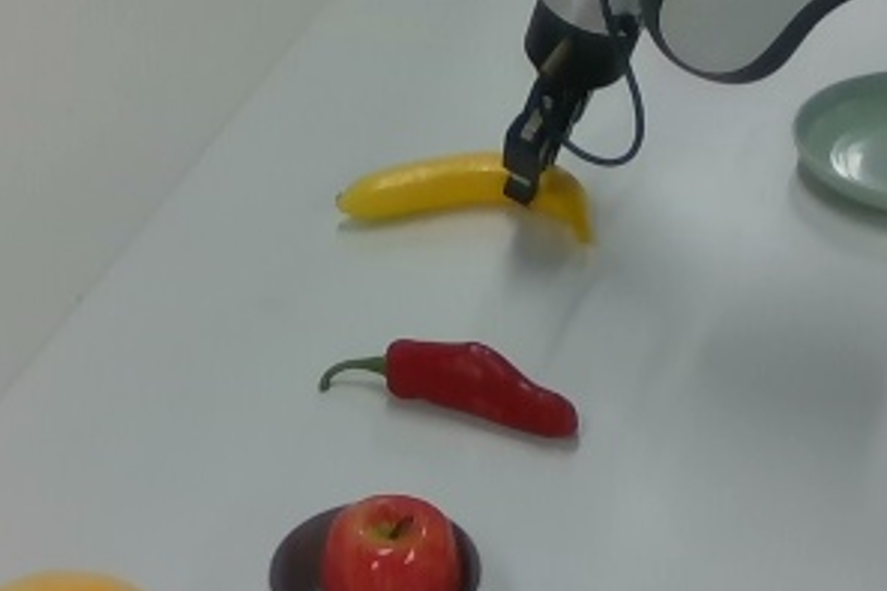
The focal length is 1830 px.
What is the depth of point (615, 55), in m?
1.24
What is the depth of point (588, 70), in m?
1.24
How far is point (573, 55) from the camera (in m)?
1.24
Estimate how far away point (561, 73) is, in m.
1.25
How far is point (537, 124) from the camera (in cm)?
126.4
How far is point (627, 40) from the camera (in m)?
1.23
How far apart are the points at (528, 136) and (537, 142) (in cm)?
0.8
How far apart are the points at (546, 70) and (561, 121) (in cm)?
5.3
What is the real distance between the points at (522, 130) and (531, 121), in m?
0.01
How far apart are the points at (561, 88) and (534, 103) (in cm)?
2.3
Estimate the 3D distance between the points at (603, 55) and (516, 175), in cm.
13.5
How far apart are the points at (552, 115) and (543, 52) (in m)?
0.05
